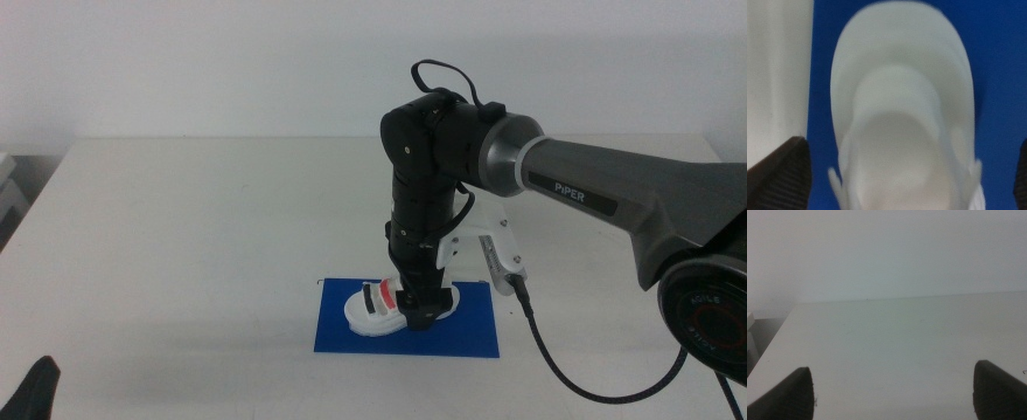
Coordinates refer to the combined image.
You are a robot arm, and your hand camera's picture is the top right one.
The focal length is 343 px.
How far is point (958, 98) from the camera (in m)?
0.14
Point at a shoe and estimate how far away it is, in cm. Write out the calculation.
Position in the image: (905, 111)
Opposite edges: (830, 105), (973, 105)
Span in the image = 973 − 830 = 143 px
Physical span ≈ 5.9 cm
Depth = focal length × physical span ÷ span in the image = 343 × 5.9 ÷ 143 = 14.2 cm
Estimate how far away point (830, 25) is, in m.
0.13
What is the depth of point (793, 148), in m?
0.11
